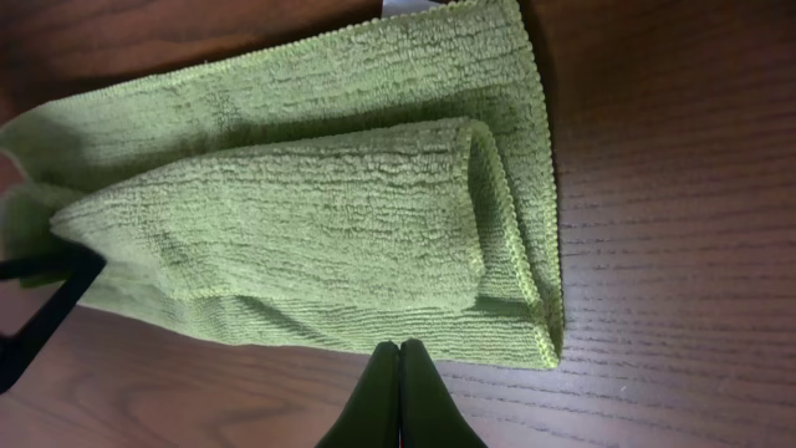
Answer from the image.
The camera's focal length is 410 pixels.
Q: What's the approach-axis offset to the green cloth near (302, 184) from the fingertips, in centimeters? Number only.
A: 5.3
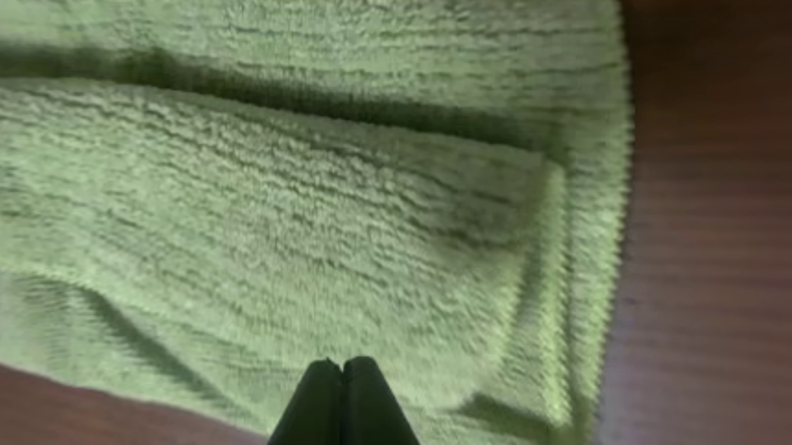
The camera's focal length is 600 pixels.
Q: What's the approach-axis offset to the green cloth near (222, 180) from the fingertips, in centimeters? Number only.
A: 6.2
